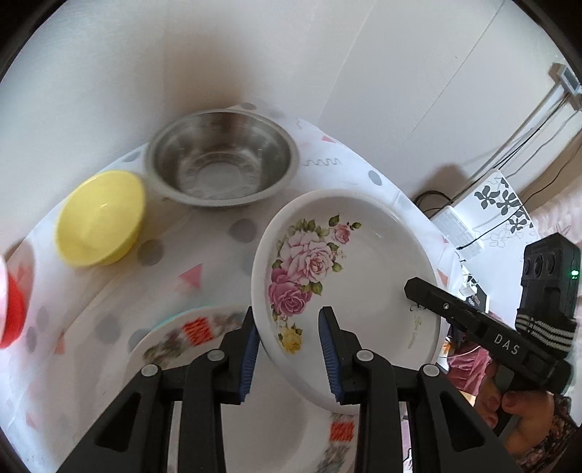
Quick one: how much further out is the yellow bowl seen at <100, 218> than the surface at <275, 355>?
Answer:
9.7 cm.
How far away does the patterned plate seen at <189, 335> sit from the point where this was shot?
Answer:
15.3 cm.
How much greater is the camera distance to the white box seen at <458, 229> than to the steel bowl seen at <222, 160>?
Answer:
42.9 cm.
The surface at <282, 70> or the surface at <128, 109>: which one is farther away from the camera?
Answer:
The surface at <282, 70>.
Where along the depth axis is the surface at <160, 211>, counting from the camera?
Answer:
23.0 cm.
Is the surface at <436, 230> more distant from the camera than 20 cm?
Answer:
Yes.
How far does the yellow bowl seen at <100, 218> sit from the surface at <176, 347>?
Answer:
18.4 cm.
